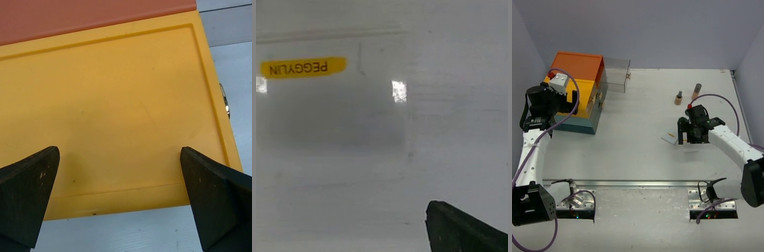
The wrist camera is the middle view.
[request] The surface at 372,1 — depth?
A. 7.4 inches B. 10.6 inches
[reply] A
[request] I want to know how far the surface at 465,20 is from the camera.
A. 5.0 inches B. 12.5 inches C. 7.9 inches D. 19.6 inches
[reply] C
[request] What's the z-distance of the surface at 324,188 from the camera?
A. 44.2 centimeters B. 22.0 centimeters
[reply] B
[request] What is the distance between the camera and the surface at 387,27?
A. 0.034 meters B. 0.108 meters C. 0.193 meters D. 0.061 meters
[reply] C
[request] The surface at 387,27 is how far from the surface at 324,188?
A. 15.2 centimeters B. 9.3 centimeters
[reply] B
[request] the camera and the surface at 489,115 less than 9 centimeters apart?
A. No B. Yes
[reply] A
